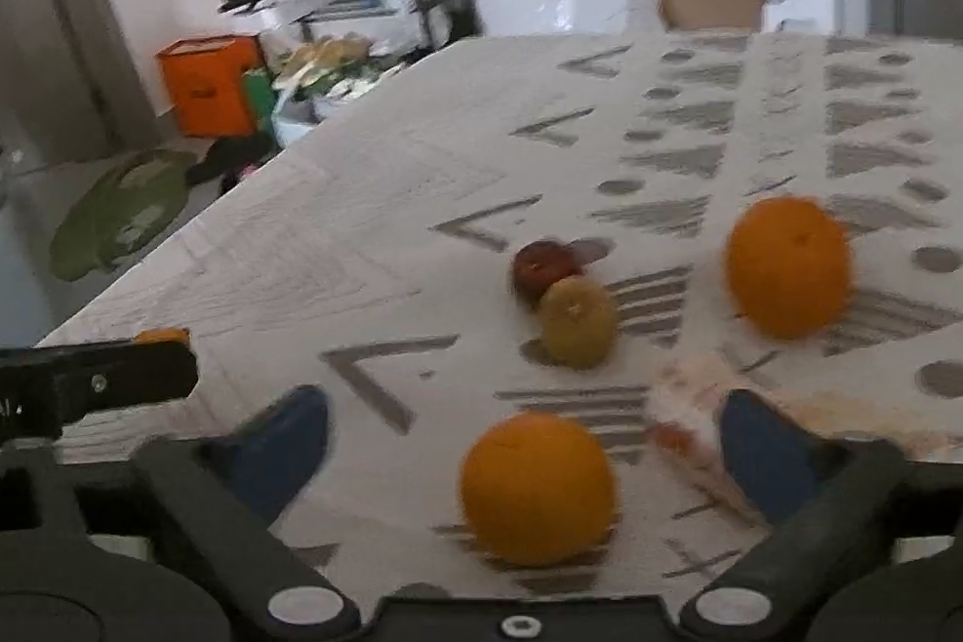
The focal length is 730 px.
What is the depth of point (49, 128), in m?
2.42
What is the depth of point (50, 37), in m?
2.25
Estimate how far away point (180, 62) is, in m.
2.30
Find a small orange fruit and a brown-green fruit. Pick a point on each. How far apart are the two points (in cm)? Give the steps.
Small orange fruit: pixel (790, 258), depth ≈ 20.5 cm
Brown-green fruit: pixel (579, 315), depth ≈ 22.0 cm
Offset across the image ≈ 6.4 cm
Depth offset = 22.0 − 20.5 = 1.5 cm
Straight-line distance = √(offset across the image² + depth offset²) = √(6.4² + 1.5²) = 6.6 cm
